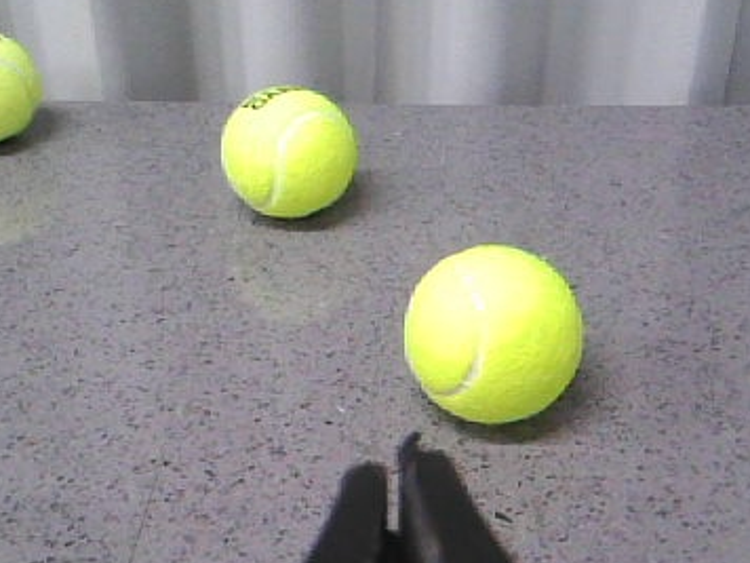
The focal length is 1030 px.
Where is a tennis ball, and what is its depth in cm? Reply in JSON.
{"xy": [494, 317], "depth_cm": 36.4}
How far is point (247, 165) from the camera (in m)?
0.509
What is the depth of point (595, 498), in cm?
36.1
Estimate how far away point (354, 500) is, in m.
0.102
